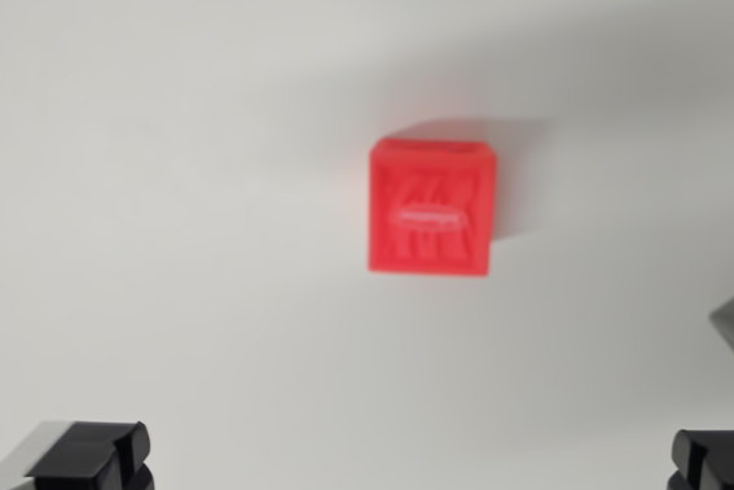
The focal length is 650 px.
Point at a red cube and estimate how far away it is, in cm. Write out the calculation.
Location: (433, 187)
Opposite edges: (371, 204), (492, 210)
Size in pixels = √((492 - 371)² + (210 - 204)²) = 121 px
Actual size ≈ 5.2 cm
Distance = focal length × actual size / size in pixels = 650 × 5.2 / 121 = 27.9 cm
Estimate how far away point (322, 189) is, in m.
0.334
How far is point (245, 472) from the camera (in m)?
0.383
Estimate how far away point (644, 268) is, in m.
0.343
